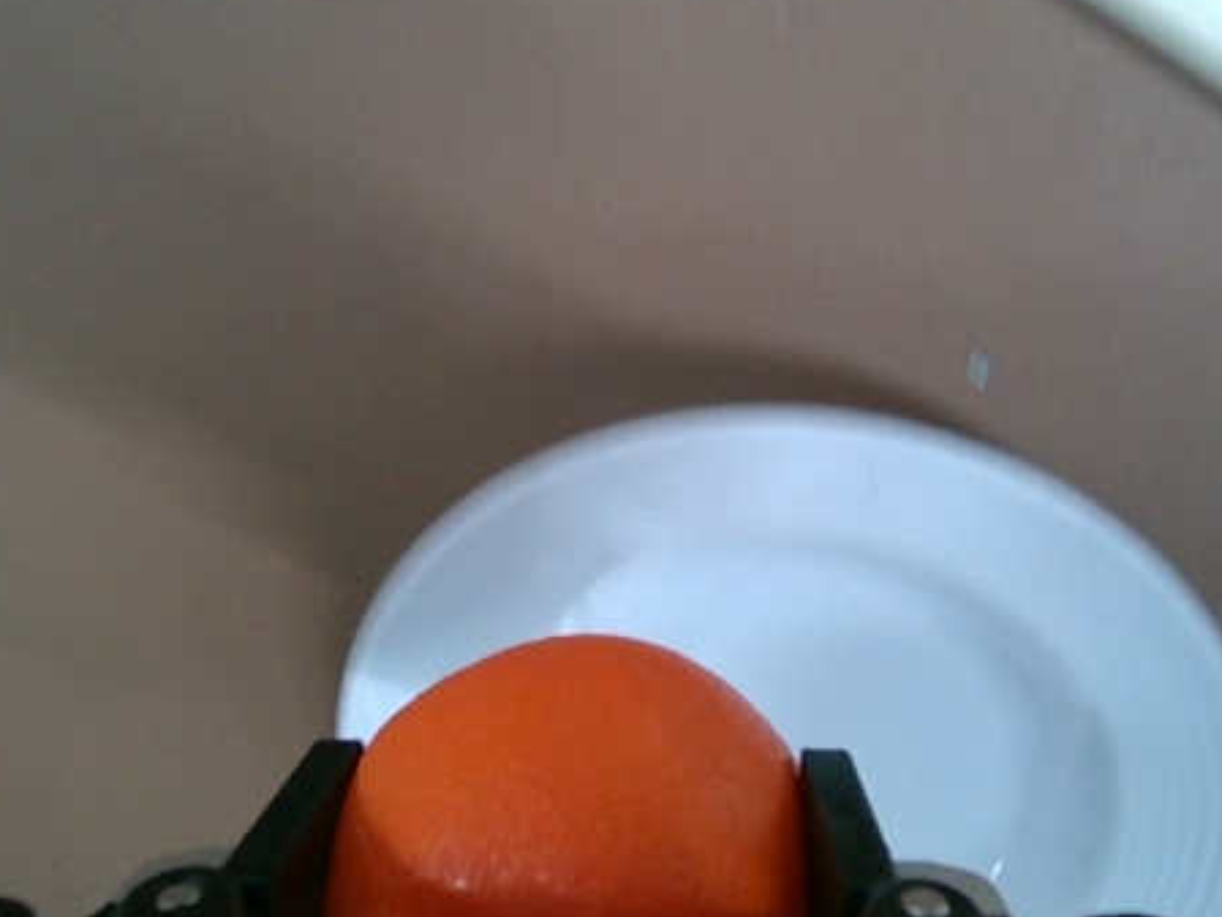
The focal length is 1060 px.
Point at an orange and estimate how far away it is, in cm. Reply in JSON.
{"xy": [570, 893], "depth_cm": 12.5}
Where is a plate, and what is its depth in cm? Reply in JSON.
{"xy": [921, 602], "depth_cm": 24.8}
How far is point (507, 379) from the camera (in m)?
0.25
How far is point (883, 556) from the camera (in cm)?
24.1
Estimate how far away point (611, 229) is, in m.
0.23
